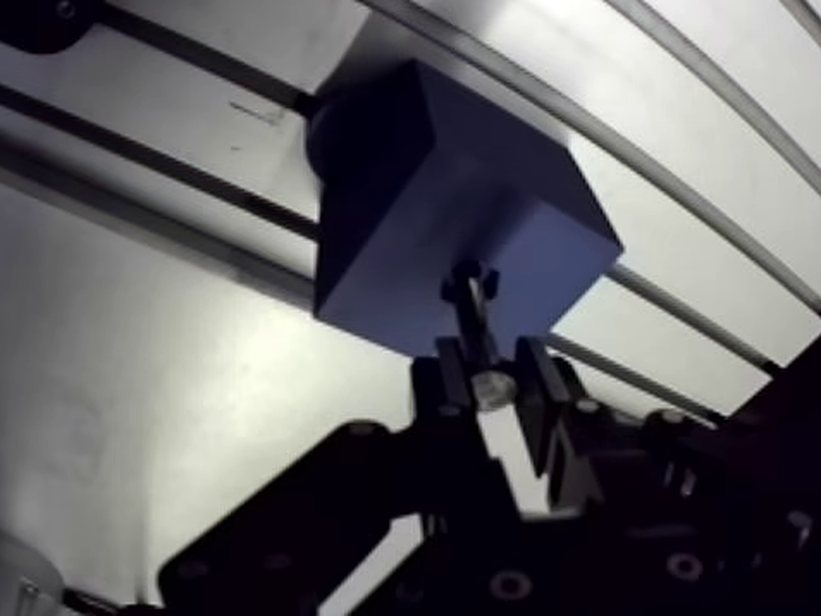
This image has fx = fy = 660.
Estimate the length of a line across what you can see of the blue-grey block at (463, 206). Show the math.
Real span ≈ 9.8 cm
Edge pixels: (321, 213), (596, 201)
Apparent span = √((596 − 321)² + (213 − 201)²) = 275 px
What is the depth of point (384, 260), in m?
0.201
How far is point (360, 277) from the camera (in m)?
0.205
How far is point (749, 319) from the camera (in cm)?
32.0
